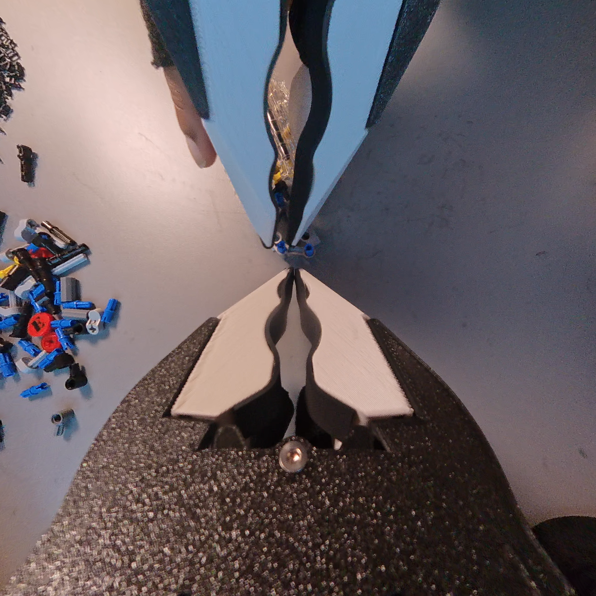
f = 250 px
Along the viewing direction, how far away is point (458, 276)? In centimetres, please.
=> 16.2 cm.
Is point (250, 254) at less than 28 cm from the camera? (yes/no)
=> Yes
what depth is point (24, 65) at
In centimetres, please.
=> That's 18.6 cm.
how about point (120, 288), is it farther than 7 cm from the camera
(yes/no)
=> Yes
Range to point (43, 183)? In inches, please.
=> Point (43, 183) sits about 7.0 in away.
